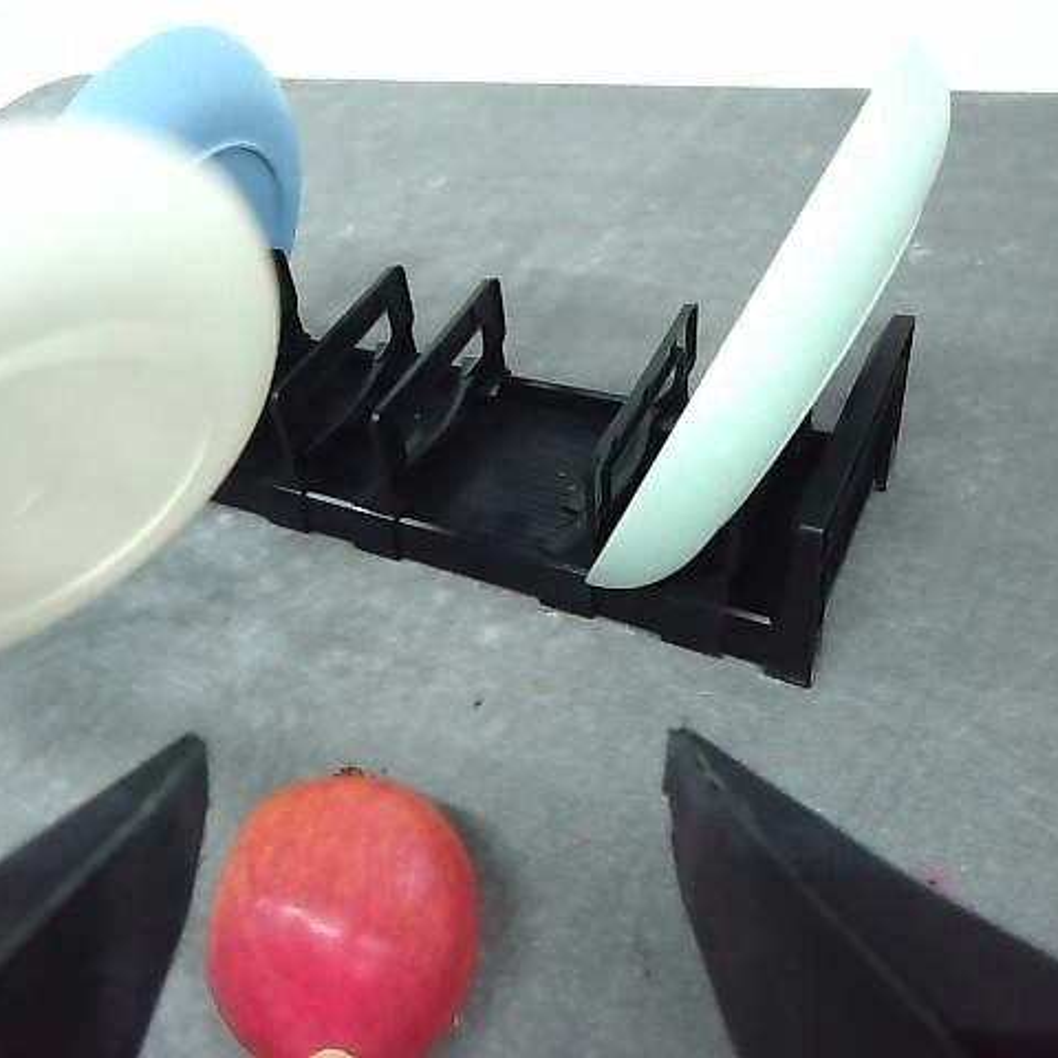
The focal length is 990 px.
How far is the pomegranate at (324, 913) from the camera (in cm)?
26.9
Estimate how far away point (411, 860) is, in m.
0.268
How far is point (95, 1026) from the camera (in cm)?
9.2
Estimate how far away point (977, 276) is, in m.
0.495
